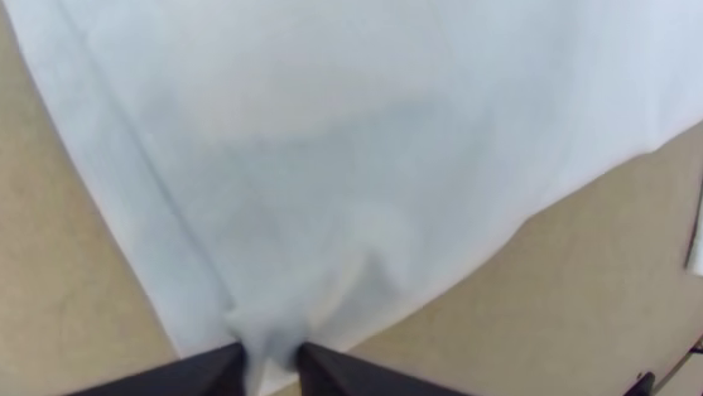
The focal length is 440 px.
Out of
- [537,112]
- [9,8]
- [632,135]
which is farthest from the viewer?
[632,135]

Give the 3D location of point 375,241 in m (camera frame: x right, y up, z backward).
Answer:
(0.008, -0.014, -0.145)

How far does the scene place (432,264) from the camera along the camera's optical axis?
0.512 feet

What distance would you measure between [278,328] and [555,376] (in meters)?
0.172

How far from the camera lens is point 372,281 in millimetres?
148

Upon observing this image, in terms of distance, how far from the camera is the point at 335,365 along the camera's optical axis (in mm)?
83

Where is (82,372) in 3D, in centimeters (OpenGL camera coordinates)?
(-9.1, -6.0, -12.0)

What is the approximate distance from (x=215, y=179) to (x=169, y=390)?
0.239 ft

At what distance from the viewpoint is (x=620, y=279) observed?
21.2 cm

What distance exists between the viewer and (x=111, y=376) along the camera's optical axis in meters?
0.124

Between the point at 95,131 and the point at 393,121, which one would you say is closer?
the point at 95,131

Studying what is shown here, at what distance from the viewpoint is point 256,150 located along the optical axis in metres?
0.126

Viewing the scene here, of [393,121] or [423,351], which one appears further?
[423,351]

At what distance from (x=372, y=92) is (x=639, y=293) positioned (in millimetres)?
218

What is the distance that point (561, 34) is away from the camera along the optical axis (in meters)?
0.155

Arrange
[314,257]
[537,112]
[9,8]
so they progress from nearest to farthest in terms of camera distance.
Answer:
1. [9,8]
2. [314,257]
3. [537,112]

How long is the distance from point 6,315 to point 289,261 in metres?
0.098

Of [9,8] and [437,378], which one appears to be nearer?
[9,8]

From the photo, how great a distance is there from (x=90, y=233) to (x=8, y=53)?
0.200 feet

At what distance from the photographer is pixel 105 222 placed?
11.3 cm

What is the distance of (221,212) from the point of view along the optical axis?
12.6cm

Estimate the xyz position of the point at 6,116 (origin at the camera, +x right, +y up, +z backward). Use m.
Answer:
(-0.096, 0.026, -0.094)

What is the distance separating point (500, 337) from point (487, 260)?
1.72 inches
